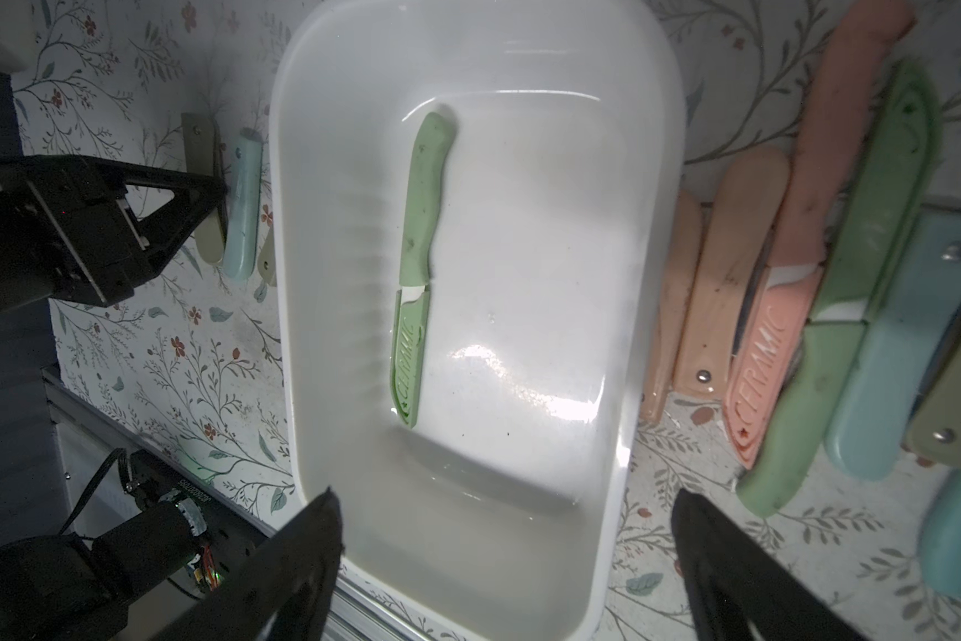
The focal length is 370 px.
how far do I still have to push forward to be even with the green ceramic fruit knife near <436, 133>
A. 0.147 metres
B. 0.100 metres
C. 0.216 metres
A

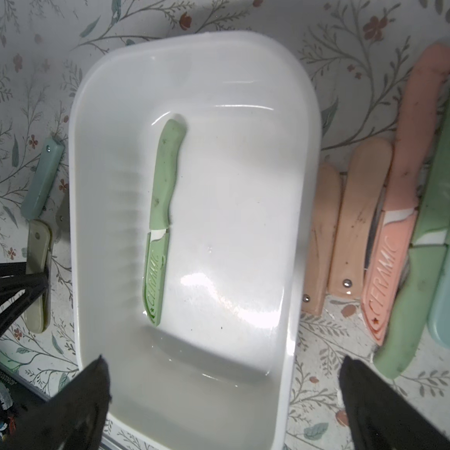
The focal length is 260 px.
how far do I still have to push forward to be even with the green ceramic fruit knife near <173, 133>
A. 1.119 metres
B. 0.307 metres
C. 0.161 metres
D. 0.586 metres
C

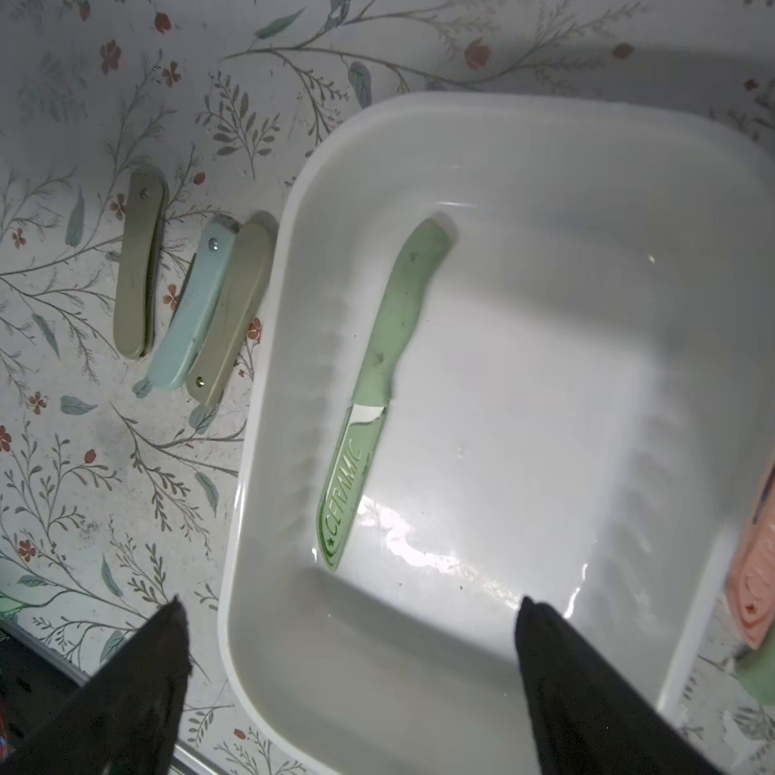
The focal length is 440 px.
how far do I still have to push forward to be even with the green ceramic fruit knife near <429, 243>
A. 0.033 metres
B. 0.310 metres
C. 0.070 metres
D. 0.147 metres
D

